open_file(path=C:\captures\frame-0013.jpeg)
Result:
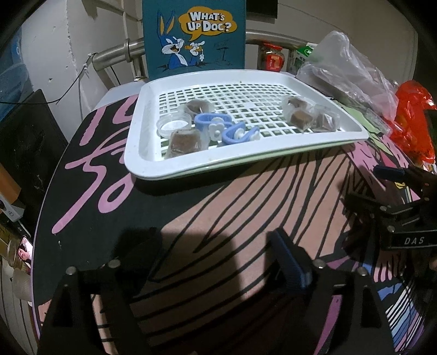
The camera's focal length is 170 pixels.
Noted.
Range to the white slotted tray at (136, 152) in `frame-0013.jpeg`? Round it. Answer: 13 cm
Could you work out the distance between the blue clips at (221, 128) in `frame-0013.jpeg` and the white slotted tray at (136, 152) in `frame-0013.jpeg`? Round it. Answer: 8 cm
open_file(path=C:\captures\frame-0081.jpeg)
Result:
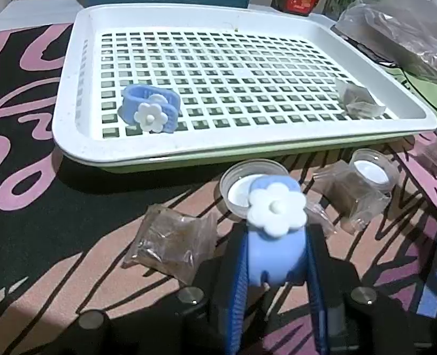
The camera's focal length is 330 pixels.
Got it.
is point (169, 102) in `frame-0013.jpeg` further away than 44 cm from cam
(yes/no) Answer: No
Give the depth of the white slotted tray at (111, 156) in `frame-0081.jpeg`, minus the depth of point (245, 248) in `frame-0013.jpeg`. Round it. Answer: 5 cm
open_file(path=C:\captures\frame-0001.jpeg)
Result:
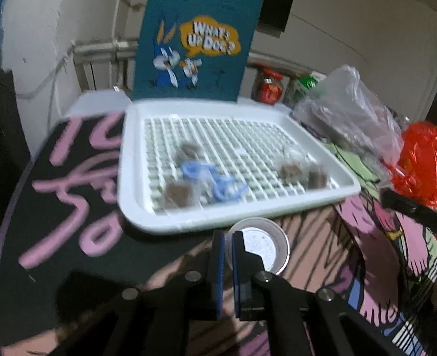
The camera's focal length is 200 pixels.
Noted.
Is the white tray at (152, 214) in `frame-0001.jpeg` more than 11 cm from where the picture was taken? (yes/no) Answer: Yes
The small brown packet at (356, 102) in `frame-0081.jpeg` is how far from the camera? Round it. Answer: 27 cm
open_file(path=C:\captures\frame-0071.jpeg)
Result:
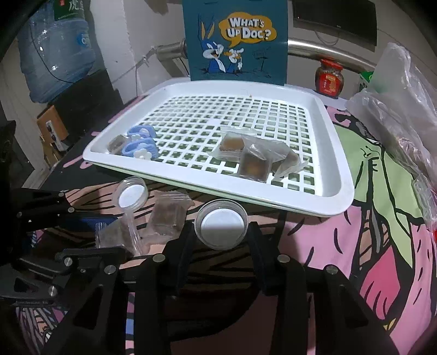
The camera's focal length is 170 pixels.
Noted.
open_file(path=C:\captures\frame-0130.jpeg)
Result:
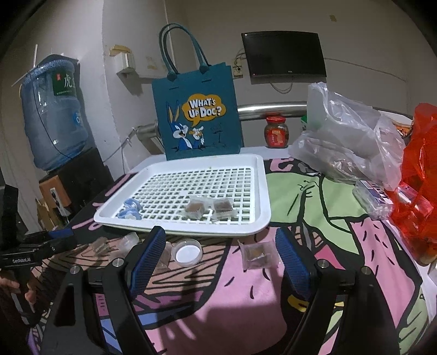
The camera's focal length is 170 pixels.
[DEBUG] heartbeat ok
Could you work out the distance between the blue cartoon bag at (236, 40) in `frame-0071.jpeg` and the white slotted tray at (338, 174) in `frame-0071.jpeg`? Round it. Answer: 39 cm
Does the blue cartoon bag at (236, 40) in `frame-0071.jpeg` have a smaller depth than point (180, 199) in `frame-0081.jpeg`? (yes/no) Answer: No
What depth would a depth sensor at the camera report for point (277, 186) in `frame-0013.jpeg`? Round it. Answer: 15 cm
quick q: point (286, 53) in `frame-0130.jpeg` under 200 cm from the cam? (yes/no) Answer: Yes
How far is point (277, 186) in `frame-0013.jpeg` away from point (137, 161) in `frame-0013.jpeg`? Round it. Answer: 12 cm
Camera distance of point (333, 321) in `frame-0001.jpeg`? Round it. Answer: 5 cm
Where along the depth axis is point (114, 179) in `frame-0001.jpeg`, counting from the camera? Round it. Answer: 22 cm
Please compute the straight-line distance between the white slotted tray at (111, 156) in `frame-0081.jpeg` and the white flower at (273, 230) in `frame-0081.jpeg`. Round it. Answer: 9 cm
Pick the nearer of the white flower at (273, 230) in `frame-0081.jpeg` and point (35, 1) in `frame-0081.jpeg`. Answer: The white flower at (273, 230) in `frame-0081.jpeg`
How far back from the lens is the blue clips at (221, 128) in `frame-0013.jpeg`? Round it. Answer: 16 cm
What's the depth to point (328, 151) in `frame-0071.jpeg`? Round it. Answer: 15 cm
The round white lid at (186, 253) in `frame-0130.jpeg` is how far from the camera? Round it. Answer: 21 cm
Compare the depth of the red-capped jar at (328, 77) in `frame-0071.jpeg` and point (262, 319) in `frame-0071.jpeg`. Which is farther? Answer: The red-capped jar at (328, 77) in `frame-0071.jpeg`
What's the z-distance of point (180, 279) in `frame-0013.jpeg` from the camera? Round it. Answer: 10 cm
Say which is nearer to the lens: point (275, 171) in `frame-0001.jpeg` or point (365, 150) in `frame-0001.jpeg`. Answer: Point (275, 171) in `frame-0001.jpeg`
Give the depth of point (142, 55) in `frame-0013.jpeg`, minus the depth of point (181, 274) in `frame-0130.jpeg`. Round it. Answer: 18 cm
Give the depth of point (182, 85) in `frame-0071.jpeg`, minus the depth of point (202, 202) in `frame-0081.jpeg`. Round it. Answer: 11 cm
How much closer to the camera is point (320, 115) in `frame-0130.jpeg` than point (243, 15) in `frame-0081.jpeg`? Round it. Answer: 8 cm
